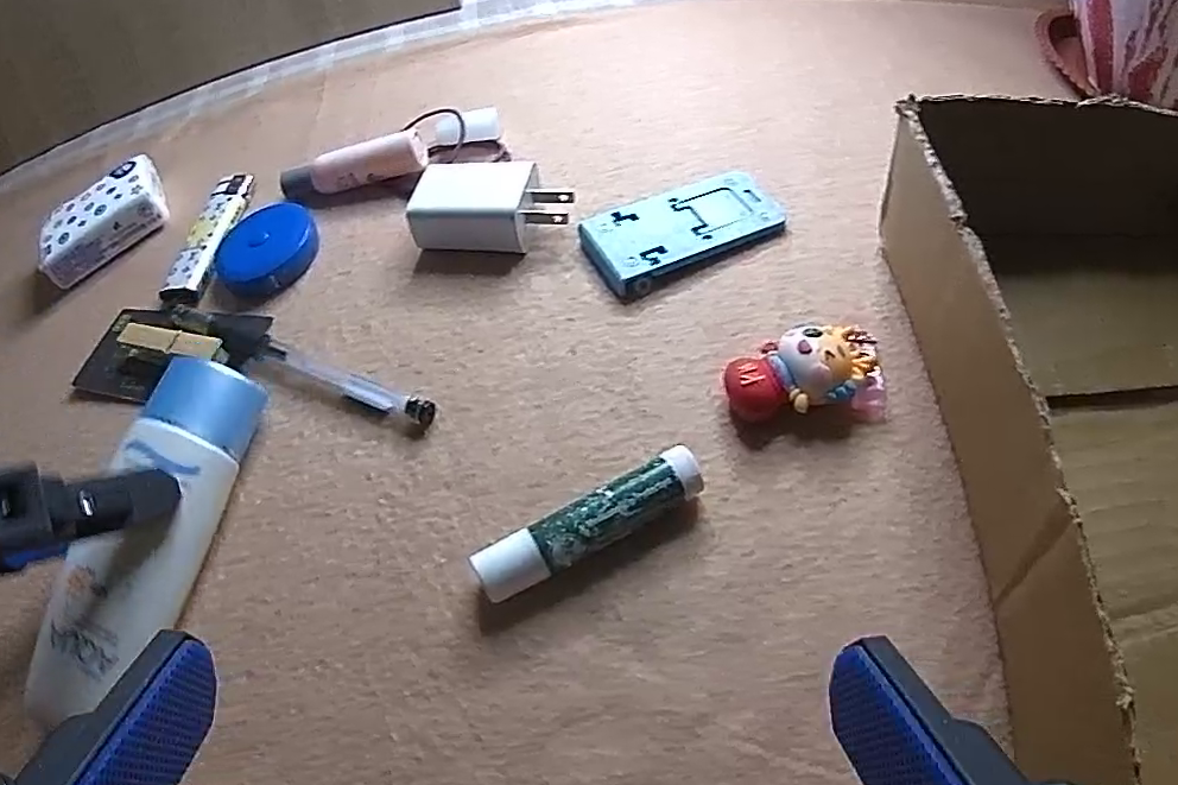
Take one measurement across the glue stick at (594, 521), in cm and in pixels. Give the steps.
Real size ≈ 7.0 cm
Edges: (481, 583), (698, 465)
Size in the image = √((698 - 481)² + (583 - 465)²) = 247 px
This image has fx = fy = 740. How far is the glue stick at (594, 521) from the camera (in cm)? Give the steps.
Distance = focal length · real size / size in the image = 740 · 7.0 / 247 = 21.0 cm
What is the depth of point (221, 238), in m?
0.33
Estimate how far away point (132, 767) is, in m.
0.08
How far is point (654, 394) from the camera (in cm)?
23.9
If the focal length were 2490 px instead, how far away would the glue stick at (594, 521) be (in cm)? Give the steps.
Distance = focal length · real size / size in the image = 2490 · 7.0 / 247 = 70.6 cm
